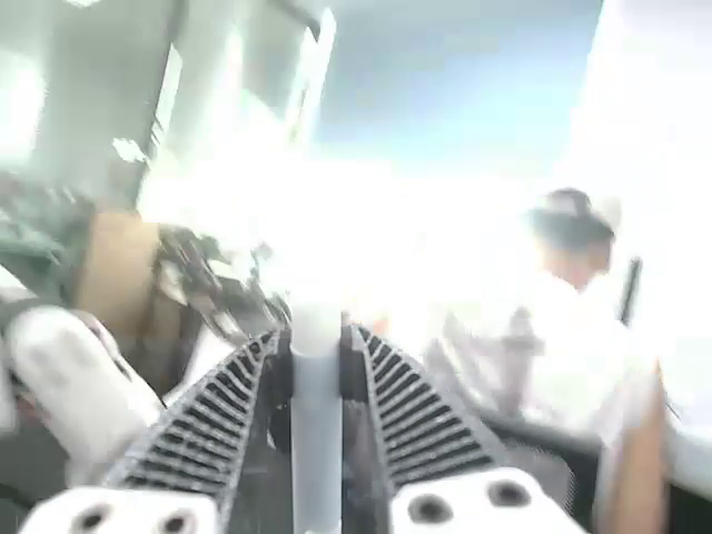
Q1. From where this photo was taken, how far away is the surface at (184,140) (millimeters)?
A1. 1880

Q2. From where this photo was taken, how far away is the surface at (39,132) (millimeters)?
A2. 1579

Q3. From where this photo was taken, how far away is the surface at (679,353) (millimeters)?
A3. 1512

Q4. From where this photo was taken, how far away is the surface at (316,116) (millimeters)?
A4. 2210

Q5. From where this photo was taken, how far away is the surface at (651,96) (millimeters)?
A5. 1689

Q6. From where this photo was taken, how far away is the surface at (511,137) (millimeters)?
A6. 1873

